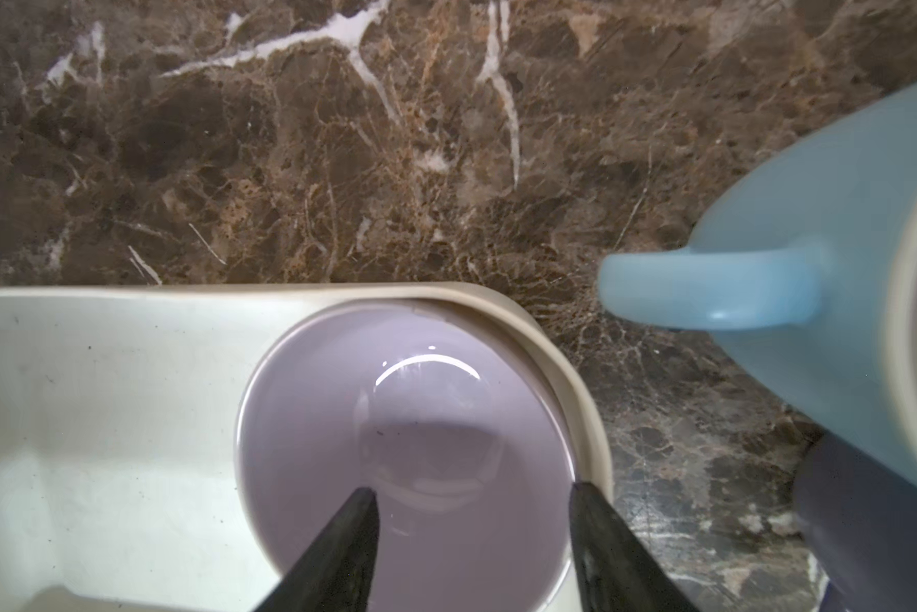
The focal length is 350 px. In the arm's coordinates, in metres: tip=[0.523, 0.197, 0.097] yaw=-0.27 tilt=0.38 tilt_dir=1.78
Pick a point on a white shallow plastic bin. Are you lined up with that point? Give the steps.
White shallow plastic bin: at (88, 407)
Going straight down, the gripper lands at: (500, 395)
Gap right in the image: about -0.246 m
Gap up in the image: about -0.020 m
Image right, in the arm's axes = (cos(yaw), sin(yaw)) = (cos(-0.27), sin(-0.27)) = (0.964, -0.267)
Image up, in the arm's axes = (-sin(yaw), cos(yaw)) = (0.267, 0.964)
Move = gap right * image right + gap up * image up = -0.246 * (0.964, -0.267) + (-0.020) * (0.267, 0.964) = (-0.242, 0.046) m
Goal = tip + move = (0.523, 0.197) + (-0.242, 0.046) = (0.281, 0.243) m
Distance to move = sqrt((-0.242)^2 + 0.046^2) = 0.246 m
Lined up (within 0.02 m)? 0.246 >= 0.02, so no
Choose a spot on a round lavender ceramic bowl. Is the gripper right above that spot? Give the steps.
Round lavender ceramic bowl: at (409, 418)
Going straight down, the gripper lands at: (500, 395)
Gap right in the image: about -0.036 m
Gap up in the image: about -0.001 m
Image right, in the arm's axes = (cos(yaw), sin(yaw)) = (cos(-0.27), sin(-0.27)) = (0.964, -0.267)
Image up, in the arm's axes = (-sin(yaw), cos(yaw)) = (0.267, 0.964)
Move = gap right * image right + gap up * image up = -0.036 * (0.964, -0.267) + (-0.001) * (0.267, 0.964) = (-0.035, 0.009) m
Goal = tip + move = (0.523, 0.197) + (-0.035, 0.009) = (0.488, 0.206) m
Distance to move = sqrt((-0.035)^2 + 0.009^2) = 0.036 m
Lined up (within 0.02 m)? 0.036 >= 0.02, so no
